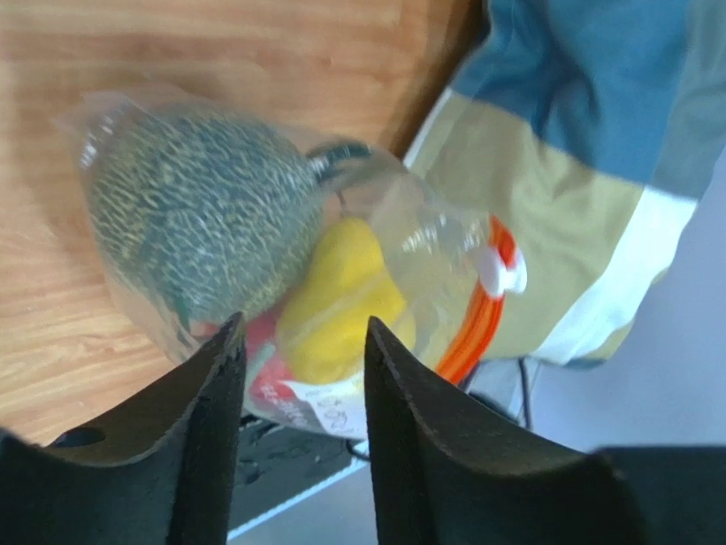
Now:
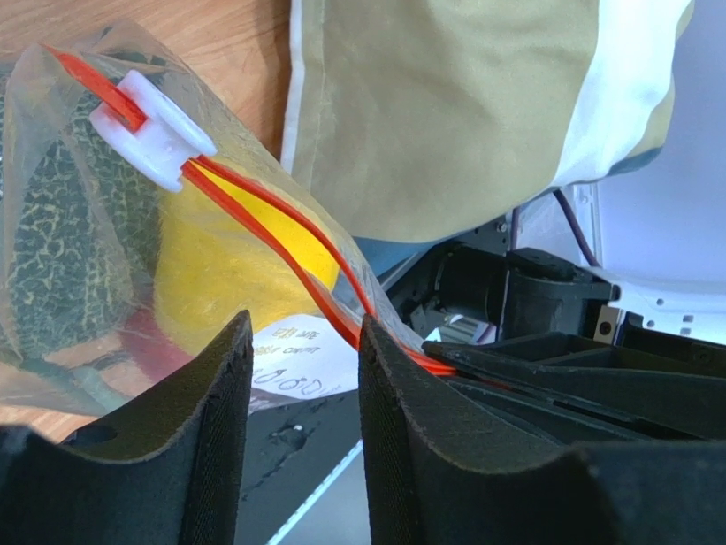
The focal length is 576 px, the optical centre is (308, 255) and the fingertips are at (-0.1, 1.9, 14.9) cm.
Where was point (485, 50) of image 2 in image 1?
[534, 241]
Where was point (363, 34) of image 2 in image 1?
[454, 191]
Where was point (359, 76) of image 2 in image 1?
[437, 217]
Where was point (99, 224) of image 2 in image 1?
[291, 253]
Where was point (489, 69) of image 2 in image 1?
[531, 254]
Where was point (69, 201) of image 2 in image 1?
[286, 231]
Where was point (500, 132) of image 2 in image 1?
[518, 300]
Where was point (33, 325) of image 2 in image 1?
[218, 299]
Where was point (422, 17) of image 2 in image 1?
[502, 199]
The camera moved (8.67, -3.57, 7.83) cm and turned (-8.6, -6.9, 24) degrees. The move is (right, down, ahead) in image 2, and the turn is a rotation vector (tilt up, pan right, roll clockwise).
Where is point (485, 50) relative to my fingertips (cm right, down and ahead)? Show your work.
In image 1: (534, 241)
Lens distortion: small
Corrected for the turn = (534, 241) rotated by (8.6, 6.9, -24) degrees = (578, 38)
Parallax in x = 578 - 485 = 93 px
Pixels from centre = 578 - 308 = 270 px
Depth = (focal length · move right - pixels from centre · move ahead) / parallax = (576 · 8.67 - 270 · 7.83) / 93 = (4993.92 - 2114.1) / 93 = 2879.82 / 93 = 31.0 cm
Right of the camera = (x - centre x) · depth / focal length = (485 - 308) · 31.0 / 576 = 9.5 cm
Down from the camera = (y - centre y) · depth / focal length = (50 - 255) · 31.0 / 576 = -11.0 cm
From the fingertips = (right, down, depth) - fingertips = (9.5, -11.0, 31.0) - (-0.1, 1.9, 14.9) = (9.6, -12.9, 16.1) cm
Would the fingertips close on that exact spot? no
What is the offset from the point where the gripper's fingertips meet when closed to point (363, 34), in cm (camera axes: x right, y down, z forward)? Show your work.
In image 1: (454, 191)
Lens distortion: small
Corrected for the turn = (454, 191) rotated by (8.6, 6.9, -24) degrees = (475, 26)
Parallax in x = 475 - 363 = 112 px
Pixels from centre = 475 - 308 = 167 px
Depth = (focal length · move right - pixels from centre · move ahead) / parallax = (576 · 8.67 - 167 · 7.83) / 112 = (4993.92 - 1307.61) / 112 = 3686.31 / 112 = 32.9 cm
Right of the camera = (x - centre x) · depth / focal length = (363 - 308) · 32.9 / 576 = 3.1 cm
Down from the camera = (y - centre y) · depth / focal length = (34 - 255) · 32.9 / 576 = -12.6 cm
From the fingertips = (right, down, depth) - fingertips = (3.1, -12.6, 32.9) - (-0.1, 1.9, 14.9) = (3.2, -14.5, 18.0) cm
Would the fingertips close on that exact spot? no
